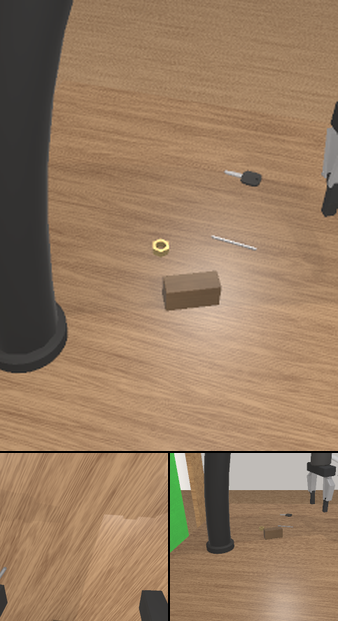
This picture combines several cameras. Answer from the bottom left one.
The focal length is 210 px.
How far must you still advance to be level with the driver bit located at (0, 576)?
~95 millimetres
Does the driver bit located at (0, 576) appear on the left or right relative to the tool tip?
left
